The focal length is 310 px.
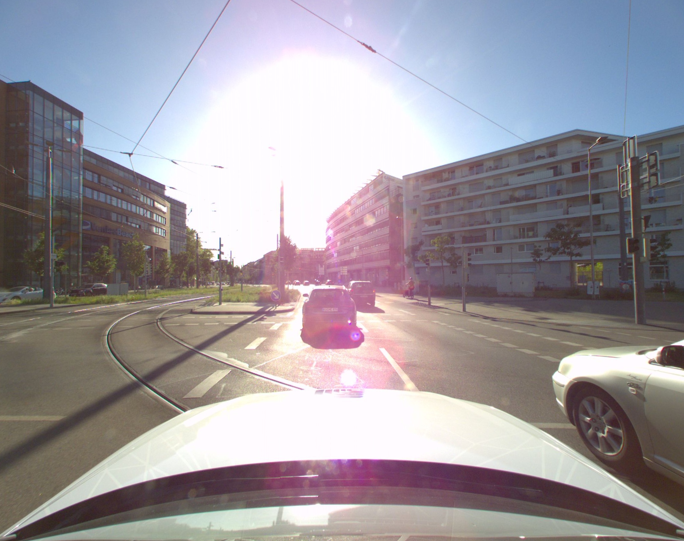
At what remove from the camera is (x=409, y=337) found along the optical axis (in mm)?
8461

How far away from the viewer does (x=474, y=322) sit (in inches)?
503

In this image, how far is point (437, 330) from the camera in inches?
394

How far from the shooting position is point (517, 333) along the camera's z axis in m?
9.56

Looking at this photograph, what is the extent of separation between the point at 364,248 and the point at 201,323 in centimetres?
6727

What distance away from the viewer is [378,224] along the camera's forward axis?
228 ft

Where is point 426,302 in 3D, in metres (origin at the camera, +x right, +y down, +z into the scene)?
(6.55, 2.47, 24.11)

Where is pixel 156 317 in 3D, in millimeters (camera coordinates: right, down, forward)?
(-8801, 2192, 14580)

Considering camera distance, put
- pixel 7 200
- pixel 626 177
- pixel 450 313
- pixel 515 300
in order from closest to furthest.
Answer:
1. pixel 626 177
2. pixel 450 313
3. pixel 515 300
4. pixel 7 200

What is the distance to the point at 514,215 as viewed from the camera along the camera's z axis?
158 ft

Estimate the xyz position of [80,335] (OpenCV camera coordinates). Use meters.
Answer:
(-7.85, 1.93, 9.16)

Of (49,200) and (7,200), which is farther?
(7,200)

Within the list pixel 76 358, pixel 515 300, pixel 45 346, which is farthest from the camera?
pixel 515 300

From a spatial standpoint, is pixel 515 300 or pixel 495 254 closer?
pixel 515 300

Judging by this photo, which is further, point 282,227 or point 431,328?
point 282,227

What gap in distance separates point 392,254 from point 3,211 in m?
61.7

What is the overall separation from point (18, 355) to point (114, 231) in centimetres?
6763

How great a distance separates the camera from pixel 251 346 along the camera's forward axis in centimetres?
736

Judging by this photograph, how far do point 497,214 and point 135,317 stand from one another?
1985 inches

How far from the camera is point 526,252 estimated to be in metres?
46.9

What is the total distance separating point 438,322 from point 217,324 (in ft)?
28.1

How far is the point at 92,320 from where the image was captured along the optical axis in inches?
545

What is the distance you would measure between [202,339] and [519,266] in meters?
50.1
